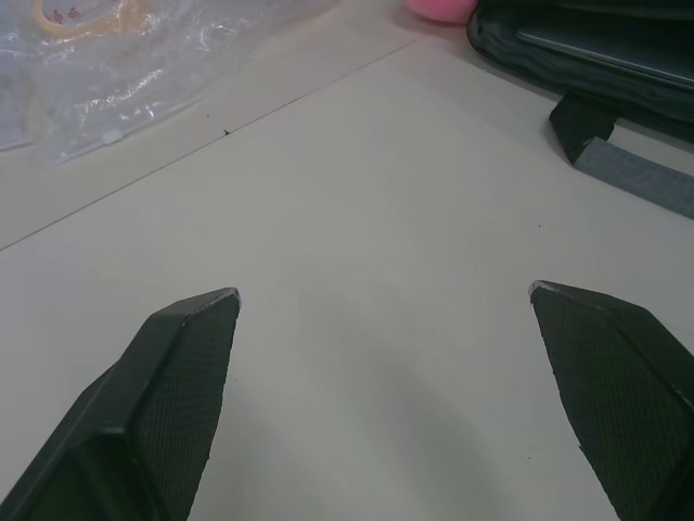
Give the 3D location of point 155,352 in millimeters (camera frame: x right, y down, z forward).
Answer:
(-29, 14, 65)

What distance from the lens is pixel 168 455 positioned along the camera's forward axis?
0.063 metres

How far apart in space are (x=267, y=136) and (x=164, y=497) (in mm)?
269

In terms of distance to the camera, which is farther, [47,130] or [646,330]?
[47,130]

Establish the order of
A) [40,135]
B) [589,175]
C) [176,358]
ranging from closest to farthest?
[176,358] → [589,175] → [40,135]

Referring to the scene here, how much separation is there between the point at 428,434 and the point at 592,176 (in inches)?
6.96

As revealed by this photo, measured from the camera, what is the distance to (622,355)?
6.8 cm

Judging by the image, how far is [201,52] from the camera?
0.345m

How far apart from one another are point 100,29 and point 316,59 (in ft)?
0.639

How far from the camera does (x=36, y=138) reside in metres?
0.326

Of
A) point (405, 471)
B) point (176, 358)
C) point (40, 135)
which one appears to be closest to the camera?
point (176, 358)

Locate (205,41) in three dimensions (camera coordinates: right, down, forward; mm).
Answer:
(-115, -179, 346)

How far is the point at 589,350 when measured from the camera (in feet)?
0.252

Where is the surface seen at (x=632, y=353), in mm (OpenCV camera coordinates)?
(45, 14, 66)

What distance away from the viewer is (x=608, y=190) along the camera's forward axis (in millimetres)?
228

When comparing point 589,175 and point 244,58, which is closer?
point 589,175

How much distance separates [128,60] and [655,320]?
406 mm

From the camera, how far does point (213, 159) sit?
0.291 metres

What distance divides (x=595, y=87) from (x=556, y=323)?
0.241 m

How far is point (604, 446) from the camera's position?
7.3 cm

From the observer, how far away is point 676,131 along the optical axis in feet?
0.809

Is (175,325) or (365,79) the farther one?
(365,79)

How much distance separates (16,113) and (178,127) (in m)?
0.141
